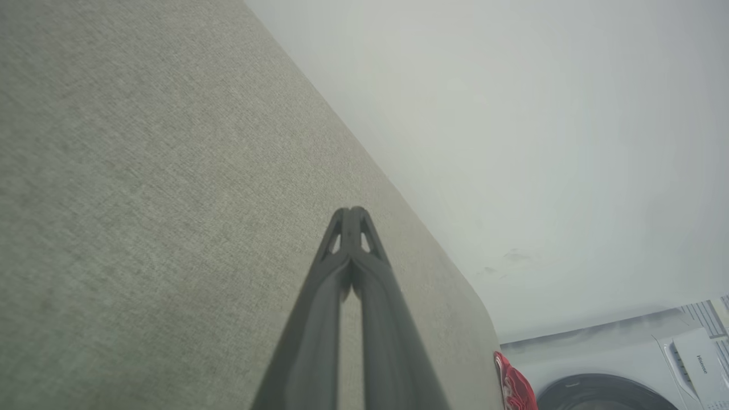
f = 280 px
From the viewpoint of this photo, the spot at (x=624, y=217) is 72.0 centimeters away.
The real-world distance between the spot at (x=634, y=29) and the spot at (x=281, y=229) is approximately 68.5 centimeters.
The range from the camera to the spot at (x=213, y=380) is 14.3 centimeters.
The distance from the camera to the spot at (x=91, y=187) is 12.9 centimeters.
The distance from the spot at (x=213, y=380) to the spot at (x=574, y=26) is 69.6 centimeters.
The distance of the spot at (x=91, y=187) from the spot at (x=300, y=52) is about 51.5 centimeters.
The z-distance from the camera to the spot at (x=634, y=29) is 46.9 centimeters.
